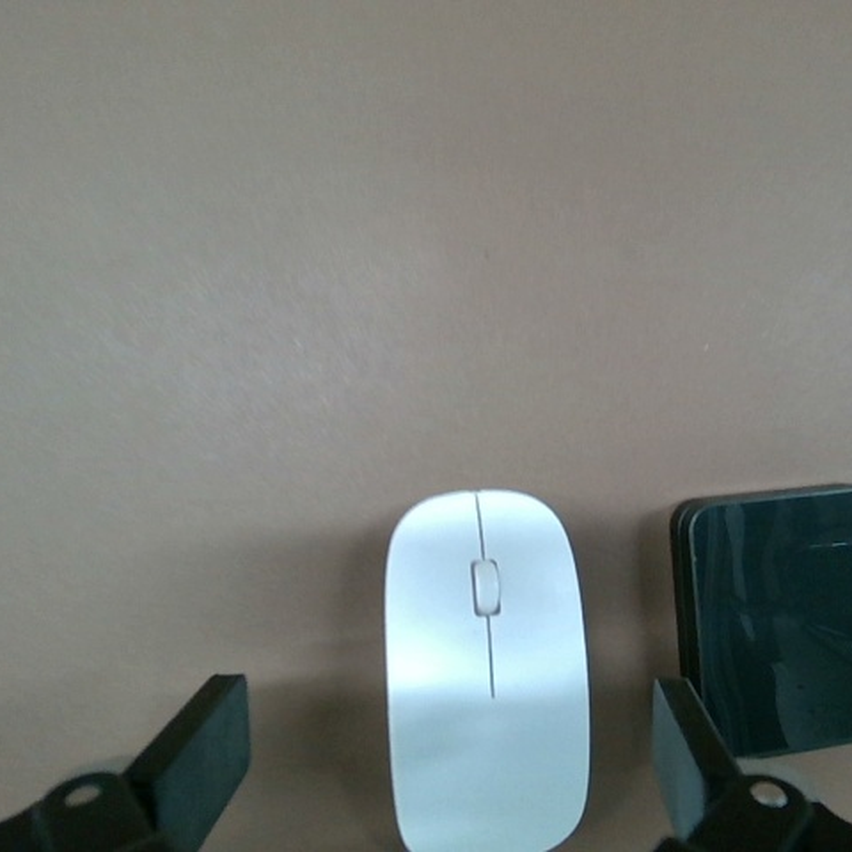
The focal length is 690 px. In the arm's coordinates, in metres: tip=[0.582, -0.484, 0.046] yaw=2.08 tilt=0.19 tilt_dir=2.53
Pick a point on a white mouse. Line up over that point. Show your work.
White mouse: at (487, 670)
Going straight down, the gripper lands at: (440, 649)
Offset right in the image ~ 0.014 m
Offset up in the image ~ -0.006 m
Image right, in the arm's axes = (cos(yaw), sin(yaw)) = (cos(2.08), sin(2.08)) = (-0.487, 0.873)
Image up, in the arm's axes = (-sin(yaw), cos(yaw)) = (-0.873, -0.487)
Move = offset right * image right + offset up * image up = 0.014 * (-0.487, 0.873) + (-0.006) * (-0.873, -0.487) = (-0.002, 0.015) m
New position = tip + move = (0.582, -0.484) + (-0.002, 0.015) = (0.580, -0.469) m
Length of the move = sqrt((-0.002)**2 + 0.015**2) = 0.015 m
Lined up before the move (within 0.02 m)? 0.015 < 0.02, so yes
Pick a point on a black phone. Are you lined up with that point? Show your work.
Black phone: at (792, 613)
Going straight down, the gripper lands at: (440, 649)
Offset right in the image ~ 0.113 m
Offset up in the image ~ 0.002 m
Image right, in the arm's axes = (cos(yaw), sin(yaw)) = (cos(2.08), sin(2.08)) = (-0.487, 0.873)
Image up, in the arm's axes = (-sin(yaw), cos(yaw)) = (-0.873, -0.487)
Move = offset right * image right + offset up * image up = 0.113 * (-0.487, 0.873) + 0.002 * (-0.873, -0.487) = (-0.057, 0.098) m
New position = tip + move = (0.582, -0.484) + (-0.057, 0.098) = (0.525, -0.386) m
Length of the move = sqrt((-0.057)**2 + 0.098**2) = 0.113 m
Lined up (within 0.02 m)? 0.113 >= 0.02, so no
